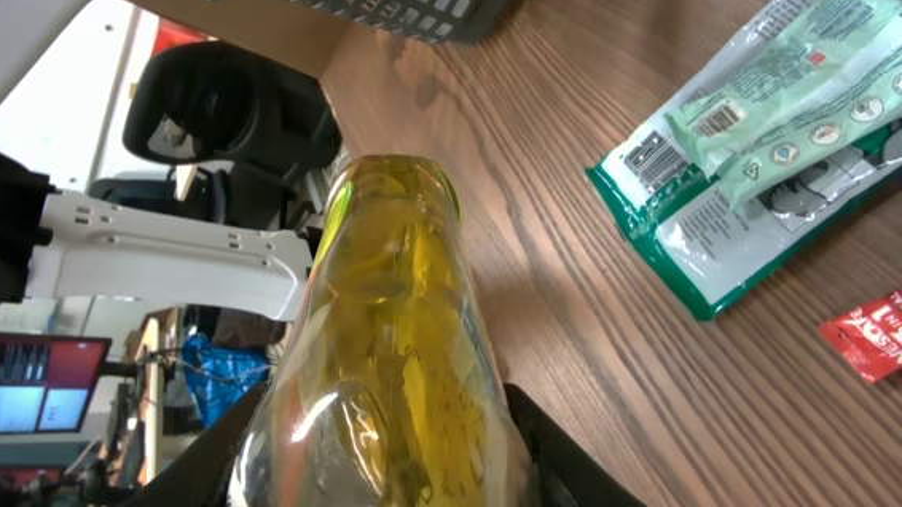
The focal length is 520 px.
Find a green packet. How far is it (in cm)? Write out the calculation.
Location: (818, 58)
Endpoints: (773, 39), (823, 101)
Size in the image = sqrt((823 - 773)**2 + (101 - 39)**2) = 80 px
Real size ~ 4.6 cm
Depth = focal length * real size / size in the image = 520 * 4.6 / 80 = 29.9 cm
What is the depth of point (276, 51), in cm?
87.0
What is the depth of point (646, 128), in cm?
36.3
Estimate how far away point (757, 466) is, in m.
0.29
